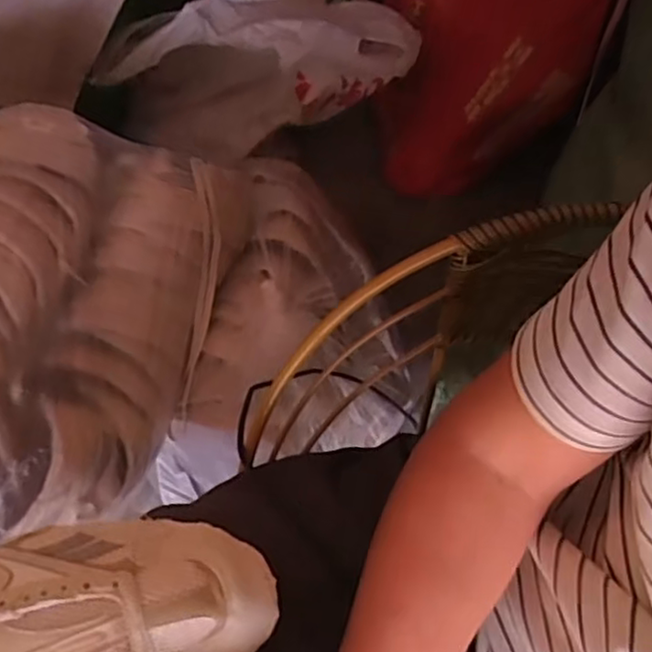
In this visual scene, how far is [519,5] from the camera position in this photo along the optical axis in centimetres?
86.1

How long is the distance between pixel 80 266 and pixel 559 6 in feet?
2.165

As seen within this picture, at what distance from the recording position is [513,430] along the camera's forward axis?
1.180ft

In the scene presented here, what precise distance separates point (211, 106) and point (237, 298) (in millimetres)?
437

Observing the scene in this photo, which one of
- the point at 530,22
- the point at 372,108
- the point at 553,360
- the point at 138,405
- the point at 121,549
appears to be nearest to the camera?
the point at 553,360

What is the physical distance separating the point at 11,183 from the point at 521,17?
2.157 ft

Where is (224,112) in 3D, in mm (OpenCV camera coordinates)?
(-163, -345, 1062)

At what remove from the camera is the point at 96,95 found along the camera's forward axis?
1.088 metres

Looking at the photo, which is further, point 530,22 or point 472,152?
point 472,152

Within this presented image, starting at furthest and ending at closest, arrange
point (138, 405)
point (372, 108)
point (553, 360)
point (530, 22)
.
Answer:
1. point (372, 108)
2. point (530, 22)
3. point (138, 405)
4. point (553, 360)

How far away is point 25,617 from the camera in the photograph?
40.0 cm

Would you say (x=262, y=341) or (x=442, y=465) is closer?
(x=442, y=465)

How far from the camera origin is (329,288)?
0.781 meters

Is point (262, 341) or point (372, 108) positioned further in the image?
point (372, 108)

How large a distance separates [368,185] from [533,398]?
0.788 m

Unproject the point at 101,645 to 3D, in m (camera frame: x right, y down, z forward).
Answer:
(-0.134, 0.189, 0.401)

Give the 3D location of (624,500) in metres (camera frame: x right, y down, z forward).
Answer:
(0.158, 0.092, 0.359)

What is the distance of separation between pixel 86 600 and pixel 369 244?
0.705m

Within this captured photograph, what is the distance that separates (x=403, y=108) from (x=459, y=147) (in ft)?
0.354

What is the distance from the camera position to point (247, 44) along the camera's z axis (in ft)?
3.025

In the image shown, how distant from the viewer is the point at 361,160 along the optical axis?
41.40 inches

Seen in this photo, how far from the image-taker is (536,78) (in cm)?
87.2

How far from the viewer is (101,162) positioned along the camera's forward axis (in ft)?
2.386
